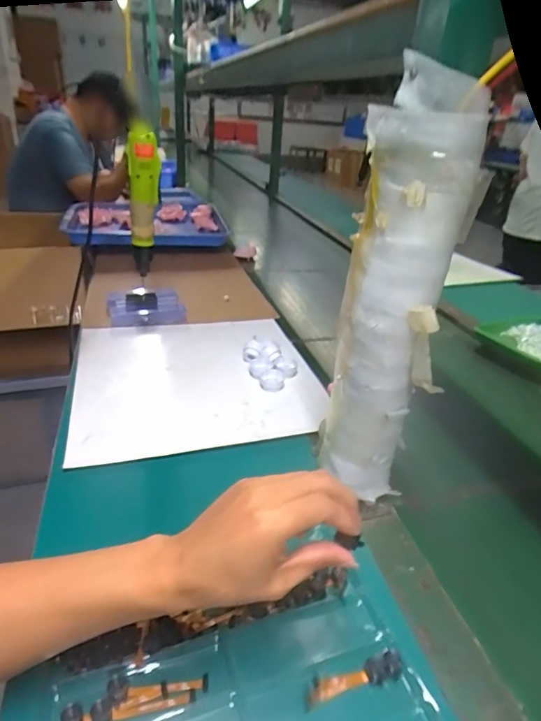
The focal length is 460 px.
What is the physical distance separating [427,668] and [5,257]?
1115 mm

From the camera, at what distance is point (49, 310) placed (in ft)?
3.59

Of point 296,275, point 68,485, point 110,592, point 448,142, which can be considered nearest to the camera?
point 110,592

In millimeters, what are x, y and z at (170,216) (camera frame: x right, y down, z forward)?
(-281, -405, 1292)

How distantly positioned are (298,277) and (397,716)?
0.95 m

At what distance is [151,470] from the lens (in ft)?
1.77

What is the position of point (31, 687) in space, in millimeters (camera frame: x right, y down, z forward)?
(-166, 227, 320)

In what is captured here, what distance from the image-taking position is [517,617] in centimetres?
58.6

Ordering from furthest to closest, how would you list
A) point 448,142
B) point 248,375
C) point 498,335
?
1. point 498,335
2. point 248,375
3. point 448,142

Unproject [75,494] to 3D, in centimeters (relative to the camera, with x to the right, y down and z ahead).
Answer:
(-22.0, 15.2, 52.2)

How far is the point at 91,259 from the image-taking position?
110.6 centimetres

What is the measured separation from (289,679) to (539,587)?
0.41m

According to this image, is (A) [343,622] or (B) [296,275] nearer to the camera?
(A) [343,622]

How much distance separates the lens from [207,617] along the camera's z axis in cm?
36.8

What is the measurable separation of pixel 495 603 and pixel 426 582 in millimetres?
264

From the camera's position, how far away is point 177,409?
2.083 feet

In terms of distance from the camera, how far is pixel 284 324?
34.83 inches

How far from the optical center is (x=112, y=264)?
1138 mm

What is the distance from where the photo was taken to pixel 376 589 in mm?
402

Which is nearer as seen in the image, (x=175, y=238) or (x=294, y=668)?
(x=294, y=668)

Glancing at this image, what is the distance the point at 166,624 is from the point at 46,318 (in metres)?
0.90

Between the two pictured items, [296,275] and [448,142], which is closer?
[448,142]

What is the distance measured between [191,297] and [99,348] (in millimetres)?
296
